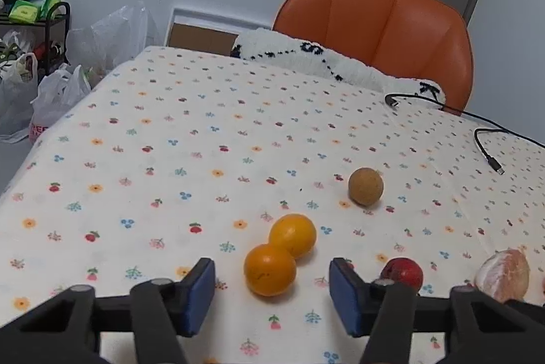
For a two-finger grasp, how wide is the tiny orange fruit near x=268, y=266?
approx. 2.5 cm
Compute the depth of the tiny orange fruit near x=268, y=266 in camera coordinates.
approx. 16.5 cm
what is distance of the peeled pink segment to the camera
approx. 19.8 cm
